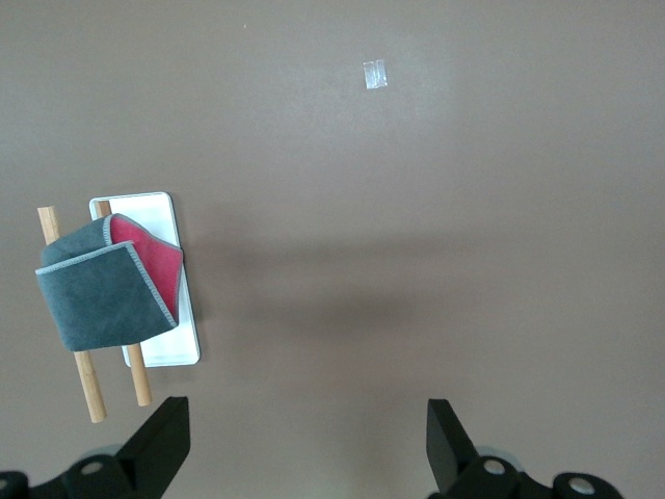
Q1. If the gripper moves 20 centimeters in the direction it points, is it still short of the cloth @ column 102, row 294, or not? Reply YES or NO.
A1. YES

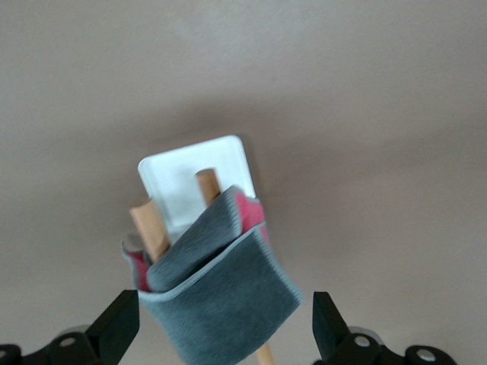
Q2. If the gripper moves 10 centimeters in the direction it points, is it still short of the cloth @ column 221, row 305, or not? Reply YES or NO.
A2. NO

